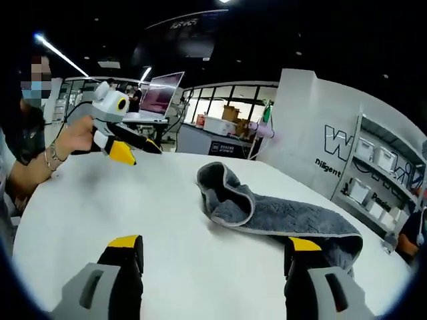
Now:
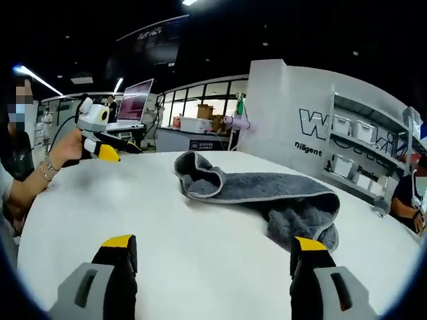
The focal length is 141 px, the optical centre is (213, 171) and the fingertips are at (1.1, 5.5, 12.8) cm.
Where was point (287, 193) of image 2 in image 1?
[318, 231]
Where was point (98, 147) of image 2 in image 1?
[110, 143]
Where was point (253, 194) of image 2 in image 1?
[283, 226]
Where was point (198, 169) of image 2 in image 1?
[226, 187]
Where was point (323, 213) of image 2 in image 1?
[346, 255]
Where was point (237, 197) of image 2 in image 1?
[266, 227]
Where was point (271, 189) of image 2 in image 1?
[302, 222]
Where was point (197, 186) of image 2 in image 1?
[224, 210]
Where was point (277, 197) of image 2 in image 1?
[308, 235]
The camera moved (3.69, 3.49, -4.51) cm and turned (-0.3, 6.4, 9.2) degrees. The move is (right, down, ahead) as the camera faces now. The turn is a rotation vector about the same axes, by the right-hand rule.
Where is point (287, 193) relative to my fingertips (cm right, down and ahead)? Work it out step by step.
Same point in image 1: (318, 231)
Lens distortion: too large to triangulate
Depth ≈ 25.4 cm
Right of the camera ≈ 15.0 cm
Down from the camera ≈ 4.5 cm
From the fingertips = (right, down, depth) - fingertips = (15.0, 4.5, 25.4) - (1.1, 5.5, 12.8) = (13.9, -1.0, 12.6) cm
Is that point where the fingertips would close? no
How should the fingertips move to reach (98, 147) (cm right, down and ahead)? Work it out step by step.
Same point in image 1: (110, 143)
Lens distortion: too large to triangulate
Depth ≈ 19.4 cm
Right of the camera ≈ -21.6 cm
Down from the camera ≈ -4.4 cm
From the fingertips = (right, down, depth) - fingertips = (-21.6, -4.4, 19.4) - (1.1, 5.5, 12.8) = (-22.7, -9.9, 6.6) cm
Is that point where the fingertips would close? no
